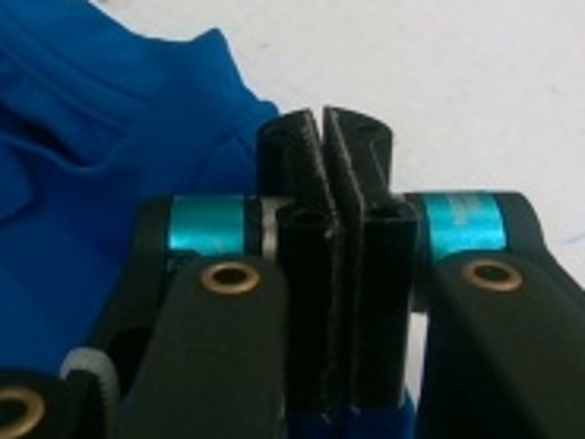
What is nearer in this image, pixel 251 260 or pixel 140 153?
pixel 251 260

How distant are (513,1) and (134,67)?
0.218m

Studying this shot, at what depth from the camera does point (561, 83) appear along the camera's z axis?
287 millimetres

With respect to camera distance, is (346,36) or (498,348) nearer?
(498,348)

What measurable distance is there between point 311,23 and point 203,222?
235mm

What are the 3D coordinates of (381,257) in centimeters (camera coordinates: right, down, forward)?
(1.1, 0.5, 8.7)

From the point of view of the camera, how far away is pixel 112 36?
17.0cm

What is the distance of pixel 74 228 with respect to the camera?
0.728 feet

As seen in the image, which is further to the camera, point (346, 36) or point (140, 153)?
point (346, 36)

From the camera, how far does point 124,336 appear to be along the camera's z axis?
0.240ft

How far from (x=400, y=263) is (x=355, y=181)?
0.52 inches

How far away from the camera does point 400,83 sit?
0.284 metres

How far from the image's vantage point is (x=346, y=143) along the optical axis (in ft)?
0.340

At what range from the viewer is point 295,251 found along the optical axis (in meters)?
0.085

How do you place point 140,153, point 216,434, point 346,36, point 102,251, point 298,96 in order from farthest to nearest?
point 346,36
point 298,96
point 102,251
point 140,153
point 216,434

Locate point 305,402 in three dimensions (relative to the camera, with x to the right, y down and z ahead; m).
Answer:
(0.001, 0.024, 0.093)

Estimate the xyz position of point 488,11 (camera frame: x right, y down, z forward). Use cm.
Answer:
(8.9, -9.6, 31.4)

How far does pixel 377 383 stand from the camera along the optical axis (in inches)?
3.68

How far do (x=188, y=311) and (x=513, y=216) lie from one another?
46 mm

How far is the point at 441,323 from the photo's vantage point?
74 mm

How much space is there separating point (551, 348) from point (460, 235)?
0.089 feet

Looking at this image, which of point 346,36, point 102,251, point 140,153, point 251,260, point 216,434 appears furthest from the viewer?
point 346,36
